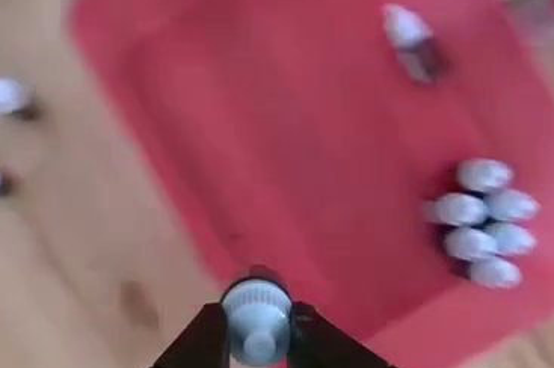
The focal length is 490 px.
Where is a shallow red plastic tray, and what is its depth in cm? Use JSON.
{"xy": [304, 147], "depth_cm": 30.1}
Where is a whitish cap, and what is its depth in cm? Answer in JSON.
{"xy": [495, 273], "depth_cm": 25.7}
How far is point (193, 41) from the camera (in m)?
0.300
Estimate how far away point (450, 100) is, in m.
0.295
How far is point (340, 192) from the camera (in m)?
0.301
